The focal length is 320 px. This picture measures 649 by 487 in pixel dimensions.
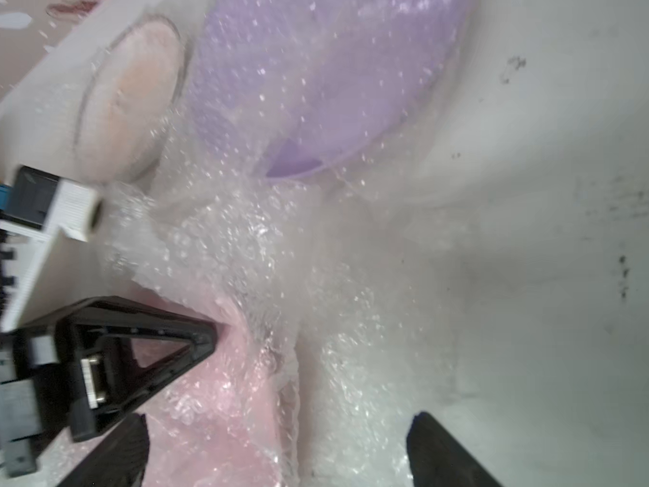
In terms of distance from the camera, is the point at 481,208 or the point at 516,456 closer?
the point at 516,456

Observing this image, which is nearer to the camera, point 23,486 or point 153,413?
point 153,413

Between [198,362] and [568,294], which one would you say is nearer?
[568,294]

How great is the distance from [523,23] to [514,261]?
118 millimetres

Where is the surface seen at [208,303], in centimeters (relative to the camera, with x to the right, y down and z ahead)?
(-7.4, 3.5, 19.4)

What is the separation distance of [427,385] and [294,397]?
7.4 cm

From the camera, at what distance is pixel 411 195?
19.0 centimetres

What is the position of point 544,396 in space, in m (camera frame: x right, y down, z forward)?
(0.091, 0.060, 0.151)

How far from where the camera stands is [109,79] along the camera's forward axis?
1.108ft

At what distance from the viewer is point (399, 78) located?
7.09 inches

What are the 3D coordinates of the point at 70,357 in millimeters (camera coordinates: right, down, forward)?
(-137, 57, 154)

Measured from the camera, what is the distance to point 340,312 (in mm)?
193

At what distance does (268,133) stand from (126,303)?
5.24 inches

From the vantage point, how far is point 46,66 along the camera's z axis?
1.558ft

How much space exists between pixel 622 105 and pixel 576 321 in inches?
3.57

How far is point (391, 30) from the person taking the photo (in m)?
0.18

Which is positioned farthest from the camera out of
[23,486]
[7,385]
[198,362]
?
[23,486]

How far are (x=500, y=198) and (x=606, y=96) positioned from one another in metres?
0.06

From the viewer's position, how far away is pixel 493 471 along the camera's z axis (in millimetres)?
152

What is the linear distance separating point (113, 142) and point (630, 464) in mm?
424

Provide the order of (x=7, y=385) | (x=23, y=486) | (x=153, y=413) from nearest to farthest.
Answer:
1. (x=7, y=385)
2. (x=153, y=413)
3. (x=23, y=486)

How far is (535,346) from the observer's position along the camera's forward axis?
0.16 meters

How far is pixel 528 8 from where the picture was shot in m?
0.19
